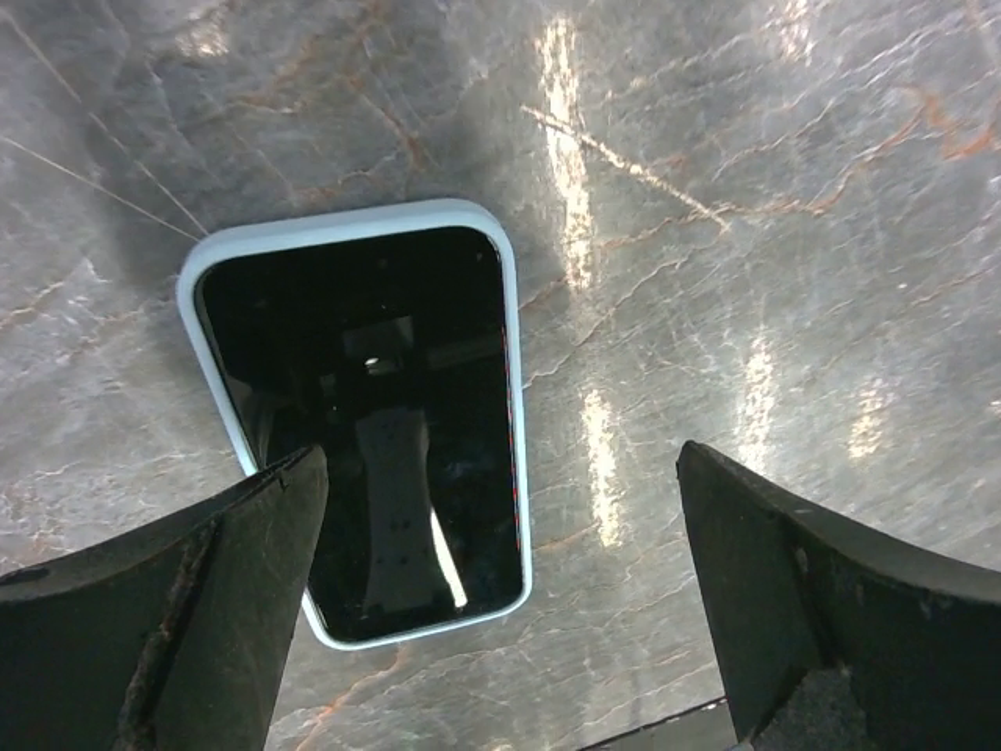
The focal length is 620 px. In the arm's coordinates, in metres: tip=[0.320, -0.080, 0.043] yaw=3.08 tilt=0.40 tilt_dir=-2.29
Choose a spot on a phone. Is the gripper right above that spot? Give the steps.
Phone: pixel (355, 332)
Going straight down, the gripper lands at: (484, 405)
Offset right in the image ≈ -0.030 m
Offset up in the image ≈ 0.027 m
Image right, in the arm's axes = (cos(yaw), sin(yaw)) = (cos(3.08), sin(3.08)) = (-0.998, 0.062)
Image up, in the arm's axes = (-sin(yaw), cos(yaw)) = (-0.062, -0.998)
Move = offset right × image right + offset up × image up = -0.030 × (-0.998, 0.062) + 0.027 × (-0.062, -0.998) = (0.028, -0.029) m
Goal = tip + move = (0.320, -0.080) + (0.028, -0.029) = (0.348, -0.109) m
Distance to move = √(0.028² + (-0.029)²) = 0.040 m
Lined up (within 0.02 m)? 0.040 ≥ 0.02, so no
